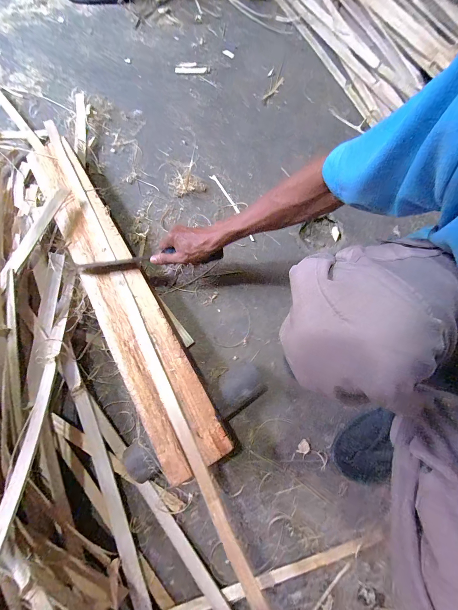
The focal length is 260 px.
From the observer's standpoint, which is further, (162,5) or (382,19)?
(162,5)

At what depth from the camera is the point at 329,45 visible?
0.855 m

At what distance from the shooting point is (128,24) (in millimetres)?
861

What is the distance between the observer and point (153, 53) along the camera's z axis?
84.5 centimetres

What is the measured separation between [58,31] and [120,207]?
730 mm

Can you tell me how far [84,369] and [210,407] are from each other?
0.297 meters

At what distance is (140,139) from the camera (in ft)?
2.412

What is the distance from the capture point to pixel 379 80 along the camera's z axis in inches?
30.62

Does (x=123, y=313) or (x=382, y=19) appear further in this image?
(x=382, y=19)

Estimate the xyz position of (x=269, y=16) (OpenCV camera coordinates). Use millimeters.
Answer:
(141, -1001, 898)

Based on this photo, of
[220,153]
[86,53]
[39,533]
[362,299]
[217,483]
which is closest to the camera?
[362,299]

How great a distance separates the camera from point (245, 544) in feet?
1.540

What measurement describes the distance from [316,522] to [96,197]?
0.814 metres

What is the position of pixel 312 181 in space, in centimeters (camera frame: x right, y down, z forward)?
(11.7, -17.3, 36.3)

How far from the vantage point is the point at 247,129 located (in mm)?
770

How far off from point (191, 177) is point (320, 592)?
0.912 m

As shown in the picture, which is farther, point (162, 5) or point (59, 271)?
point (162, 5)

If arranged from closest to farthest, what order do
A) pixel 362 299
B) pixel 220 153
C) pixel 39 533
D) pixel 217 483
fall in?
pixel 362 299
pixel 39 533
pixel 217 483
pixel 220 153

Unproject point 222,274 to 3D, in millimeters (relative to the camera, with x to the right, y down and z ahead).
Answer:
(-15, -75, 632)

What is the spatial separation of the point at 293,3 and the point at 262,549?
1.549 m

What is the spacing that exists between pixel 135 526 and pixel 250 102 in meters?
1.099

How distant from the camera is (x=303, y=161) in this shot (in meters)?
0.750

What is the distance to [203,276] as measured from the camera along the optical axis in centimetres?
63.1
